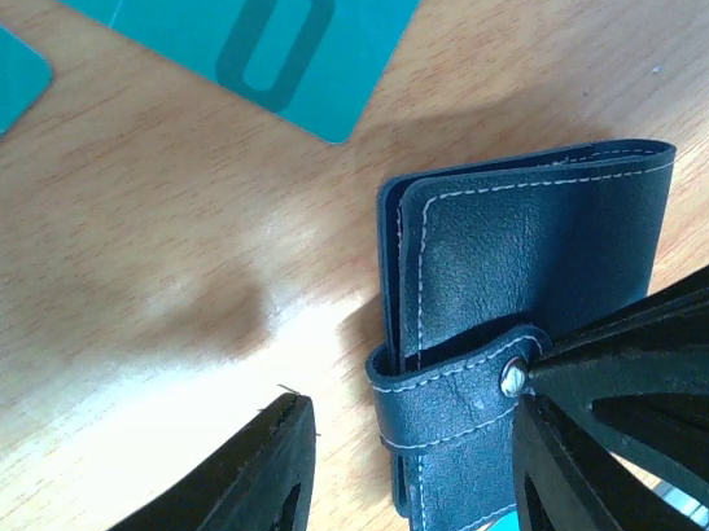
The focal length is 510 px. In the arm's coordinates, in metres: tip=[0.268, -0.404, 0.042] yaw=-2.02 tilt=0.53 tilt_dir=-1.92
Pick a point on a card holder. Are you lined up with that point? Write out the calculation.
Card holder: at (508, 253)
Going straight down, the gripper lands at: (377, 376)
Offset right in the image ≈ 0.028 m
Offset up in the image ≈ 0.025 m
Image right, in the arm's axes = (cos(yaw), sin(yaw)) = (cos(-2.02), sin(-2.02)) = (-0.434, -0.901)
Image up, in the arm's axes = (-sin(yaw), cos(yaw)) = (0.901, -0.434)
Move = offset right × image right + offset up × image up = 0.028 × (-0.434, -0.901) + 0.025 × (0.901, -0.434) = (0.010, -0.036) m
New position = tip + move = (0.268, -0.404) + (0.010, -0.036) = (0.278, -0.440) m
Distance to move = √(0.010² + (-0.036)²) = 0.037 m
Lined up (within 0.02 m)? 0.037 ≥ 0.02, so no
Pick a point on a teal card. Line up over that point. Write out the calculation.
Teal card: at (268, 16)
Going straight down, the gripper lands at: (377, 376)
Offset right in the image ≈ -0.013 m
Offset up in the image ≈ 0.070 m
Image right, in the arm's axes = (cos(yaw), sin(yaw)) = (cos(-2.02), sin(-2.02)) = (-0.434, -0.901)
Image up, in the arm's axes = (-sin(yaw), cos(yaw)) = (0.901, -0.434)
Move = offset right × image right + offset up × image up = -0.013 × (-0.434, -0.901) + 0.070 × (0.901, -0.434) = (0.069, -0.019) m
New position = tip + move = (0.268, -0.404) + (0.069, -0.019) = (0.337, -0.423) m
Distance to move = √(0.069² + (-0.019)²) = 0.072 m
Already lined up (within 0.02 m)? 0.072 ≥ 0.02, so no
